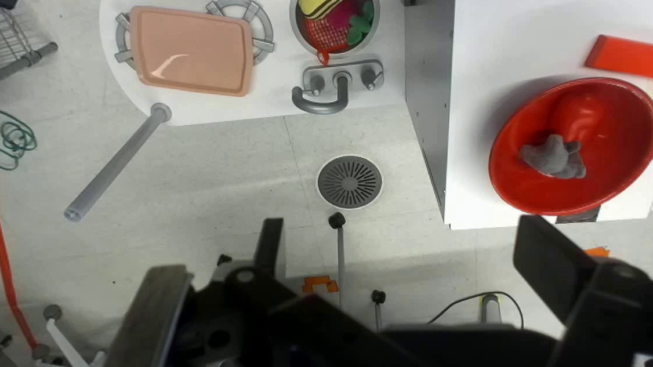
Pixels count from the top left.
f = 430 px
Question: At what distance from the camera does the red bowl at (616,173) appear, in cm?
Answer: 45.9cm

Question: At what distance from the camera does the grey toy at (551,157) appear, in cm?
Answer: 45.7cm

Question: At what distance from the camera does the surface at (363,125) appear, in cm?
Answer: 143.0cm

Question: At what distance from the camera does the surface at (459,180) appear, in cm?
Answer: 51.7cm

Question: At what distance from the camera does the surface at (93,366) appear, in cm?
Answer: 211.2cm

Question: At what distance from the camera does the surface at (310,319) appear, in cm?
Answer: 9.0cm

